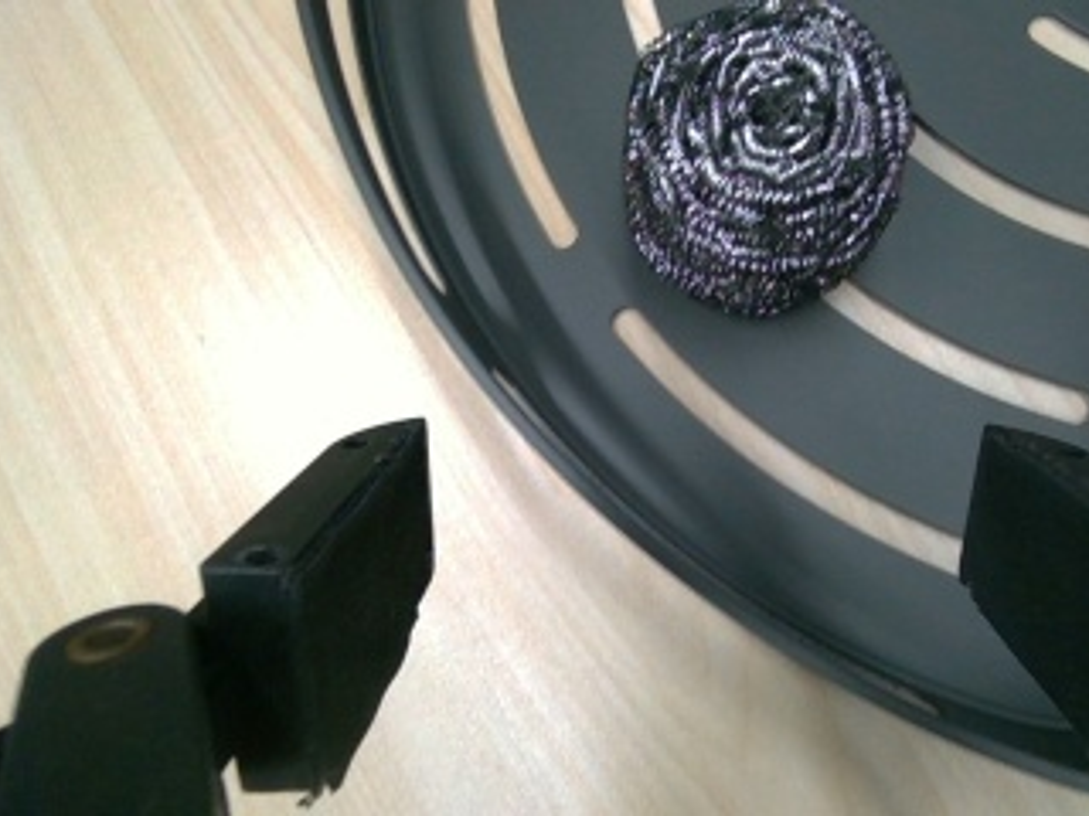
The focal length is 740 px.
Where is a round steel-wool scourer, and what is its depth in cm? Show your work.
Pixel: (764, 151)
Endpoints: (624, 159), (906, 159)
Apparent span = 906 - 624 = 282 px
Physical span ≈ 5.5 cm
Distance = focal length * physical span / apparent span = 740 * 5.5 / 282 = 14.4 cm
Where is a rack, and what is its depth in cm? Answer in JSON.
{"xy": [992, 287], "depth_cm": 17.0}
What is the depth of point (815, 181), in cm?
13.8
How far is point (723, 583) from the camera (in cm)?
16.2
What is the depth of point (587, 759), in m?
0.169
